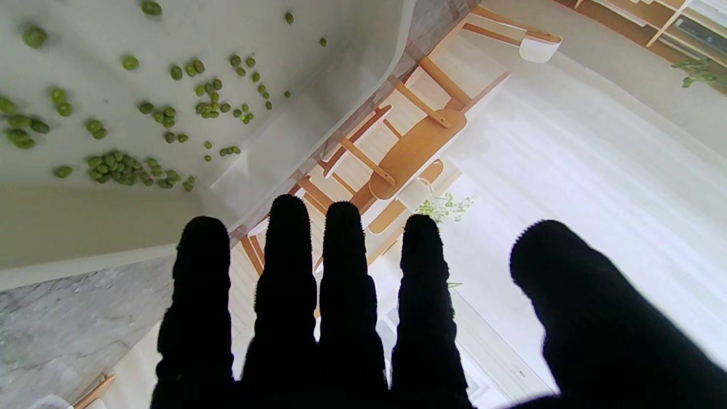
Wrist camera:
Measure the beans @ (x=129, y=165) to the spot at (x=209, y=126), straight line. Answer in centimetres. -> 5.3 cm
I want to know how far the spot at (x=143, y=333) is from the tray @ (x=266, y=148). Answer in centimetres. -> 45.6 cm
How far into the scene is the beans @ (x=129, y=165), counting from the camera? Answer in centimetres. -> 17.5 cm
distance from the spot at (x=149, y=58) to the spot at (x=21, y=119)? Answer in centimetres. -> 5.2 cm
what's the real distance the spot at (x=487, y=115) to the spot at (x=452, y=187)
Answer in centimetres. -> 12.0 cm
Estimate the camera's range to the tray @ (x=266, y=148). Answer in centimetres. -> 26.4 cm
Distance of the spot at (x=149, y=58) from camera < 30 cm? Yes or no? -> yes
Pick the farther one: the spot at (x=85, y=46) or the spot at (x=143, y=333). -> the spot at (x=143, y=333)
